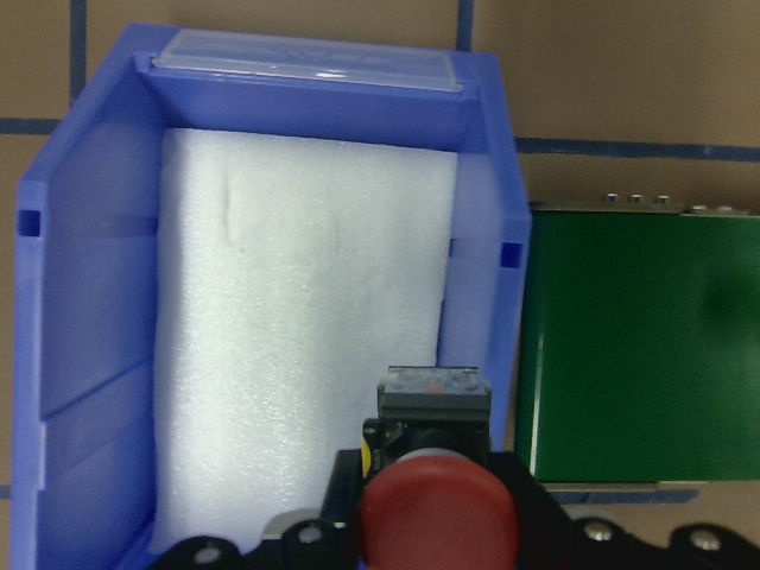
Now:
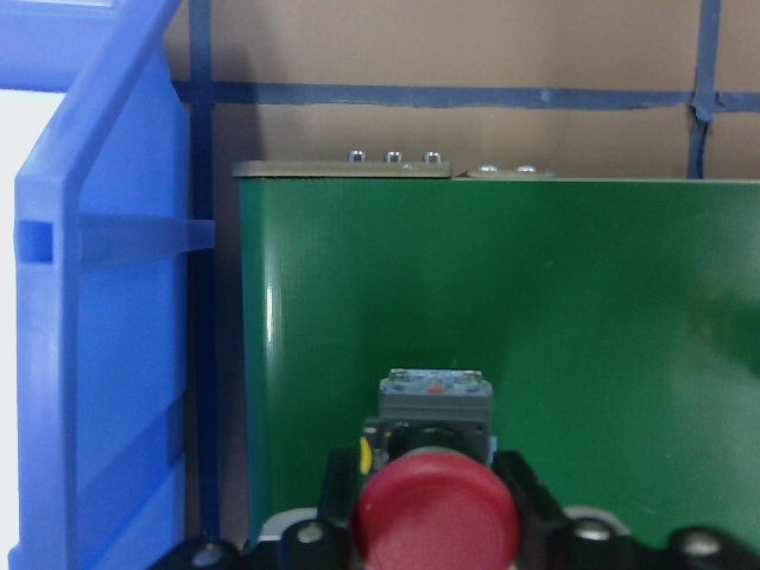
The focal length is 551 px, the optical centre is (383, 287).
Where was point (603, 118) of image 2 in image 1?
[748, 167]
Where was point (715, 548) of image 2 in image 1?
on the gripper
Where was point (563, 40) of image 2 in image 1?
[721, 111]
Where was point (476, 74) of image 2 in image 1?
[658, 134]
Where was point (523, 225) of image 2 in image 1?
[725, 247]
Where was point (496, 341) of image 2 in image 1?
[702, 326]
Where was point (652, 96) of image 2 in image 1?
out of view
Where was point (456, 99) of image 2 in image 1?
[643, 151]
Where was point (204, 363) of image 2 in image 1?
hidden
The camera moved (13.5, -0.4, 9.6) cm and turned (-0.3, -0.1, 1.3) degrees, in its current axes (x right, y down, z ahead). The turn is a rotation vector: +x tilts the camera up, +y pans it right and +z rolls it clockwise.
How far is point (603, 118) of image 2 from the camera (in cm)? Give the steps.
In image 1: (748, 167)
Lens distortion: small
Corrected for the turn = (748, 167) rotated by (0.3, 0.1, -1.3) degrees = (747, 156)
Shift in x = 747 - 603 = 144 px
Pixels from centre = 747 - 383 = 364 px
Depth = (focal length * move right - pixels from centre * move ahead) / shift = (551 * 13.5 - 364 * 9.6) / 144 = (7438.5 - 3494.4) / 144 = 3944.1 / 144 = 27.4 cm
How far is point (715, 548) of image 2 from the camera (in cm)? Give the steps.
In image 1: it moves with the camera, so can't triangulate
Depth by eye: about 10.2 cm
